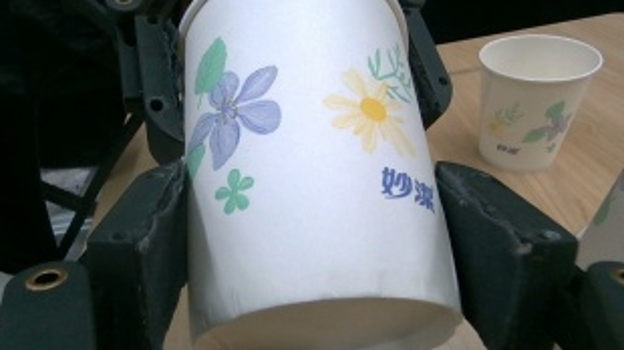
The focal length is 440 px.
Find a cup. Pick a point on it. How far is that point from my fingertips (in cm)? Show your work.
Where the fingertips would meet: pixel (309, 196), depth ~ 11.2 cm
Cup: pixel (310, 151), depth ~ 7.4 cm
Forward = object depth - fingertip depth = 7.4 - 11.2 = -3.8 cm
Right of the fingertips ~ -0.3 cm
Down from the fingertips ~ -1.0 cm
Straight-line distance = sqrt(forward**2 + right**2 + down**2) = sqrt((-3.8)**2 + (-0.3)**2 + (-1.0)**2) = 3.9 cm
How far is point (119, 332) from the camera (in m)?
0.068
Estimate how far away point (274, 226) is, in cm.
7.0
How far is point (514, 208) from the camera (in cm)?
7.4
